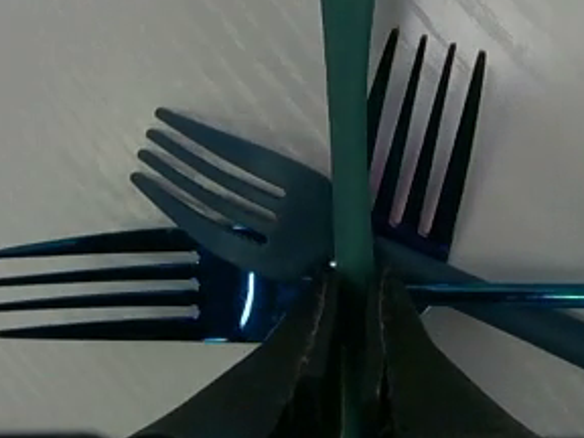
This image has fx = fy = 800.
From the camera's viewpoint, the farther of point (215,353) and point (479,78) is point (215,353).
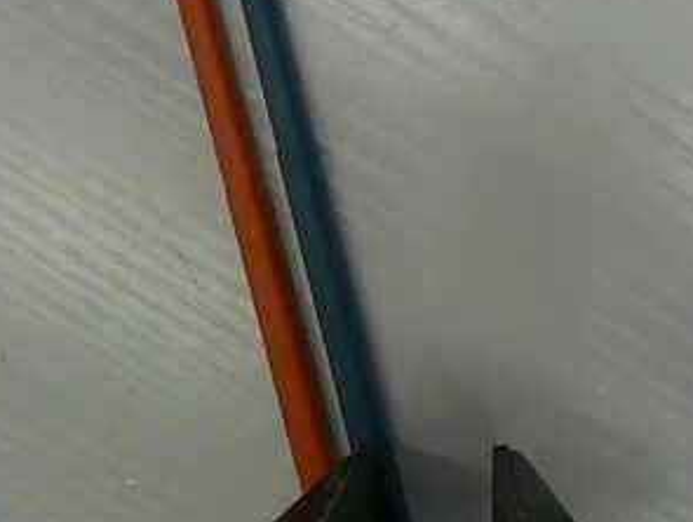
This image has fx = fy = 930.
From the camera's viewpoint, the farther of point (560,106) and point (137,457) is point (137,457).
